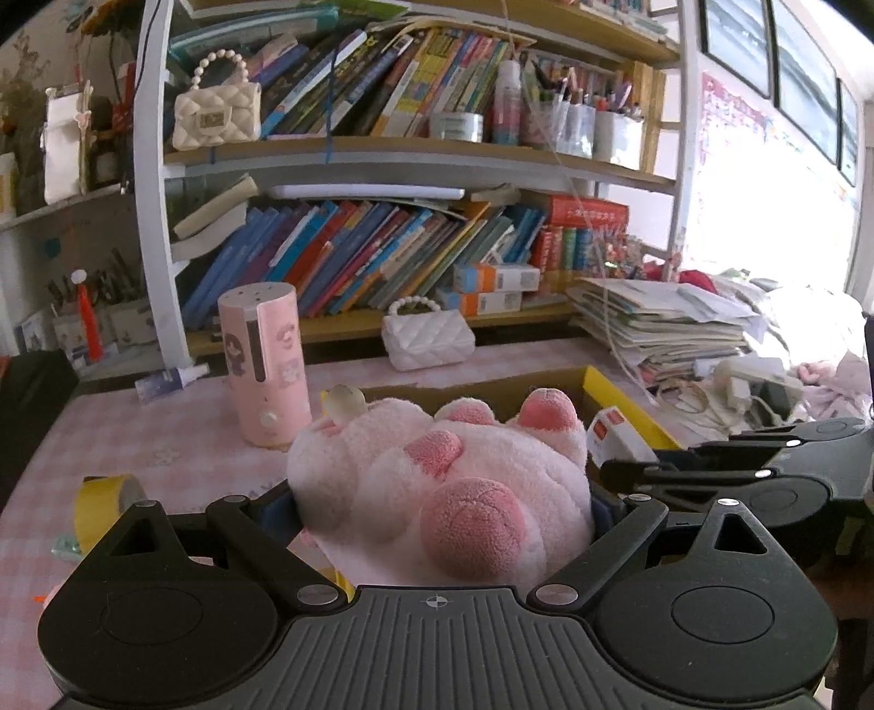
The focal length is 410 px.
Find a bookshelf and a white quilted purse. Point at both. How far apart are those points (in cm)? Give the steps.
Bookshelf: at (356, 324), depth ≈ 63.8 cm
White quilted purse: at (432, 338), depth ≈ 57.6 cm
Difference across the image ≈ 12.6 cm
Depth difference = 63.8 - 57.6 = 6.2 cm
Distance = sqrt(difference across the image^2 + depth difference^2) = sqrt(12.6^2 + 6.2^2) = 14.0 cm
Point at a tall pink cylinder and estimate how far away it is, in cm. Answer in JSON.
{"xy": [259, 314], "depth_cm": 34.5}
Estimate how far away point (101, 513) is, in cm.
20.7
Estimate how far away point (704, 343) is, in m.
0.568
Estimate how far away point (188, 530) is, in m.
0.077
